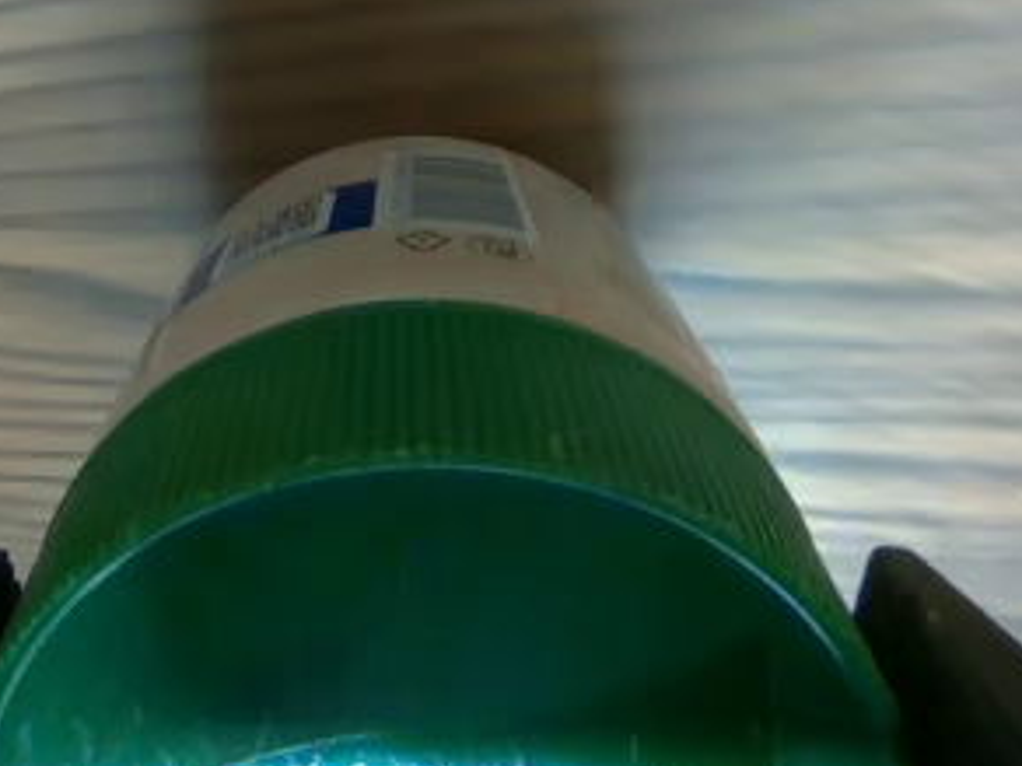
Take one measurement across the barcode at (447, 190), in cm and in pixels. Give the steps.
True size ≈ 1.2 cm
Opposite edges: (406, 186), (514, 198)
Size in pixels = √((514 - 406)² + (198 - 186)²) = 109 px
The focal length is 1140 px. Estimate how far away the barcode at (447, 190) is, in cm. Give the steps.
Depth = focal length · true size / size in pixels = 1140 · 1.2 / 109 = 12.6 cm
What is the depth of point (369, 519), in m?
0.068
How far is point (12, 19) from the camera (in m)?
0.163
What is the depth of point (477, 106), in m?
0.161
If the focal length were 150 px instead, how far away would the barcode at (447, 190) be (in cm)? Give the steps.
Depth = focal length · true size / size in pixels = 150 · 1.2 / 109 = 1.7 cm
